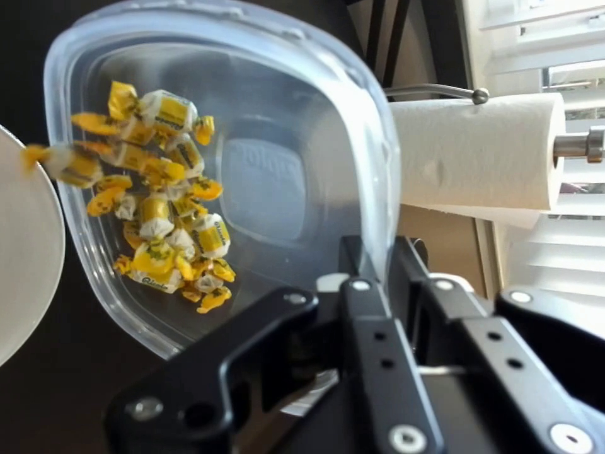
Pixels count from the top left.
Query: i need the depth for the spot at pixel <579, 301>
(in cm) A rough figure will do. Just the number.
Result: 105
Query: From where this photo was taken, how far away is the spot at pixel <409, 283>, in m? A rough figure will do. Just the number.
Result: 0.14
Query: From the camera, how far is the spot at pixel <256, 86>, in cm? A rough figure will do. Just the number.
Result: 18
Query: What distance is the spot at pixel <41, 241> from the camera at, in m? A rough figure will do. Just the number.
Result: 0.30
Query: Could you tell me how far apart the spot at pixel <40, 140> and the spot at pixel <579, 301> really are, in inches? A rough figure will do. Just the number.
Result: 44
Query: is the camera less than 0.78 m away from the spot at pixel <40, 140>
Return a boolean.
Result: true
